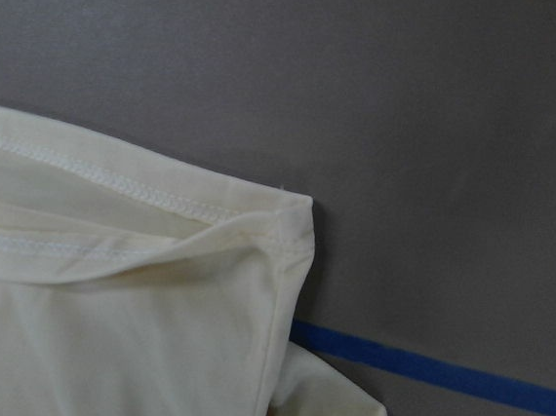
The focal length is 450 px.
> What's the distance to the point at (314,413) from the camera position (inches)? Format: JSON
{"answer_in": 7.1}
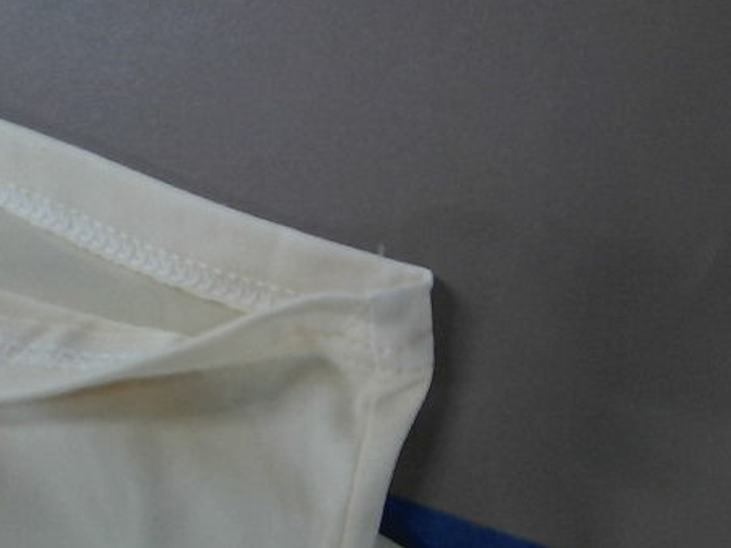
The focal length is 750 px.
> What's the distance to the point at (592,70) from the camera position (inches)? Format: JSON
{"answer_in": 6.4}
